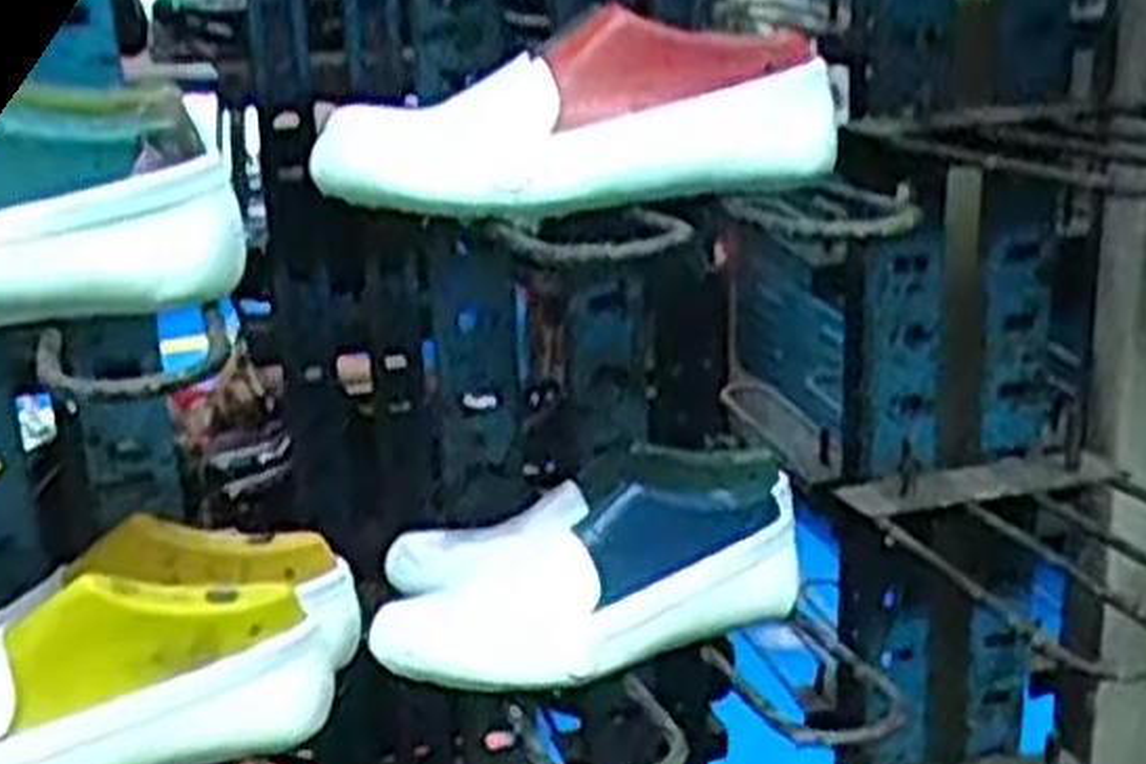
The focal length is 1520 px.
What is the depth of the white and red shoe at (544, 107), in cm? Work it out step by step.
Opposite edges: (310, 151), (829, 80)
Physical size across the line of sight ~ 26.5 cm
Apparent size = sqrt((829 - 310)**2 + (151 - 80)**2) = 524 px
Distance from the camera = focal length * physical size / apparent size = 1520 * 26.5 / 524 = 76.9 cm
